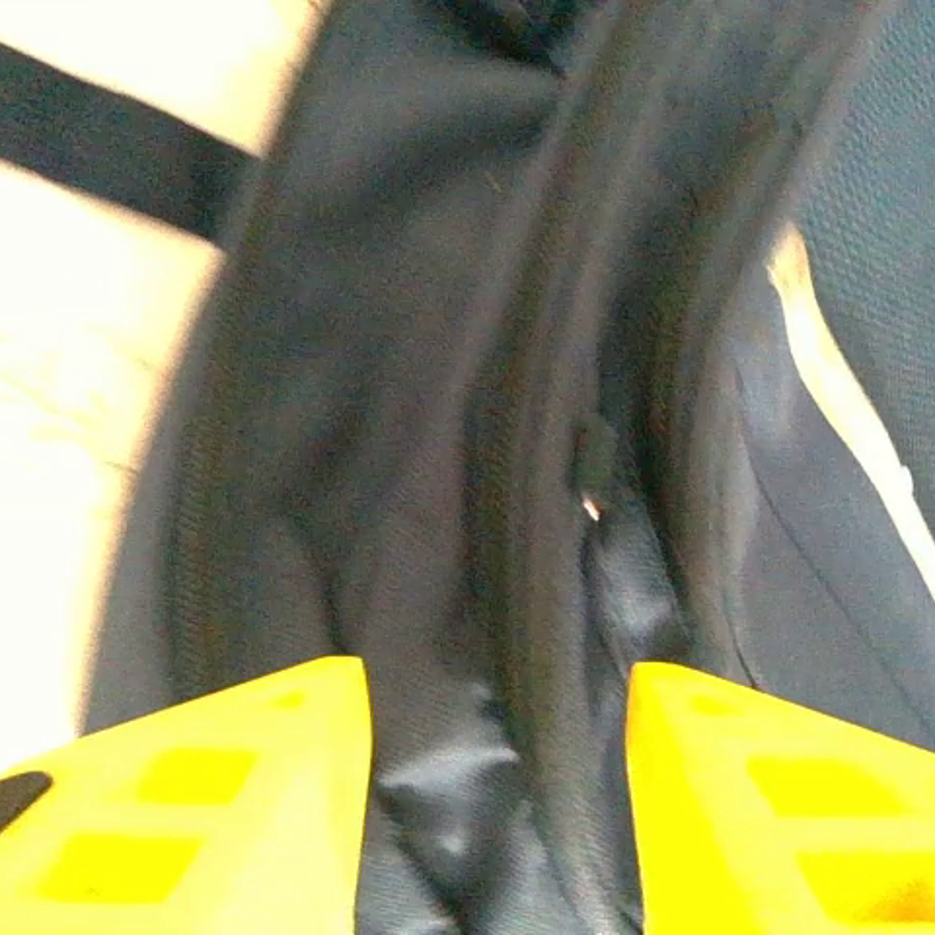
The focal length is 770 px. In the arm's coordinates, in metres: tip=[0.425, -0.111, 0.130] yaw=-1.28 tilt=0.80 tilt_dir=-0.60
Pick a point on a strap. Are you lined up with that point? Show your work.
Strap: pixel (90, 137)
Spot straight below the gripper: (236, 578)
Gap right in the picture ~ -0.024 m
Gap up in the picture ~ 0.098 m
Picture right, in the arm's axes = (cos(yaw), sin(yaw)) = (cos(-1.28), sin(-1.28)) = (0.287, -0.958)
Picture up, in the arm's axes = (-sin(yaw), cos(yaw)) = (0.958, 0.287)
Move = gap right * picture right + gap up * picture up = -0.024 * (0.287, -0.958) + 0.098 * (0.958, 0.287) = (0.087, 0.051) m
Goal = tip + move = (0.425, -0.111) + (0.087, 0.051) = (0.512, -0.060) m
Distance to move = sqrt(0.087**2 + 0.051**2) = 0.101 m
Lined up (within 0.02 m)? 0.101 >= 0.02, so no
